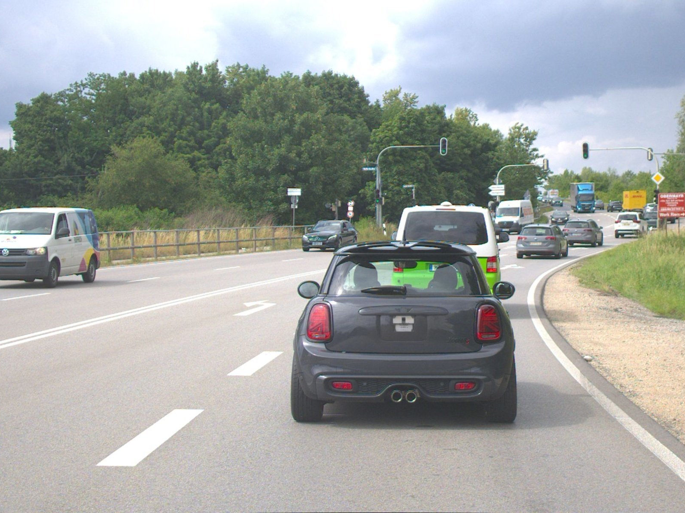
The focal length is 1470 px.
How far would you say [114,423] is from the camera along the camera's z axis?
11.4 meters

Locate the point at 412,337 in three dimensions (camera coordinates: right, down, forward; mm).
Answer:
(508, 587, 10615)

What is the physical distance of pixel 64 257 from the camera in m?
35.9

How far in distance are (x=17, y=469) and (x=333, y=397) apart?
240 cm

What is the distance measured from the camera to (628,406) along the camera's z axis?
12550 millimetres

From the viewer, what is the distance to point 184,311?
26225 millimetres

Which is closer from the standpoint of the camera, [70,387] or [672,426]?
[672,426]

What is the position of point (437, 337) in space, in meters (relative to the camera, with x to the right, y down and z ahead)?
(0.69, 0.59, 10.70)

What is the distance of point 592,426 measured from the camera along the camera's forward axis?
37.0 ft

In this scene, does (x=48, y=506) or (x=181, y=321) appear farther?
(x=181, y=321)

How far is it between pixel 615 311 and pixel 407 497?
813 inches

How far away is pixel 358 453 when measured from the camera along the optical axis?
9911mm

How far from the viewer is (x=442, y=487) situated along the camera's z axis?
8580mm

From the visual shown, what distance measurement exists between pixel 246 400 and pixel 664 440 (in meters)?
3.99

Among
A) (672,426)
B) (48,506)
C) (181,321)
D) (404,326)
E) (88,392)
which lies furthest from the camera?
(181,321)

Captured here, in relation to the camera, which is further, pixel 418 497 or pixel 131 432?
pixel 131 432

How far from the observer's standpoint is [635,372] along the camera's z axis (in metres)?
16.6

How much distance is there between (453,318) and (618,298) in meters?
23.3

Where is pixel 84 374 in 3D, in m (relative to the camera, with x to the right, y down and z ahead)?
(-2.69, 1.22, 15.29)

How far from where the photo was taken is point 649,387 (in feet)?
49.5

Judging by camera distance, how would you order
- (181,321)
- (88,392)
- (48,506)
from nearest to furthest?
(48,506), (88,392), (181,321)

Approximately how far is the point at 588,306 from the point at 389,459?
2019 centimetres

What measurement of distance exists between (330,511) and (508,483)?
1346 mm
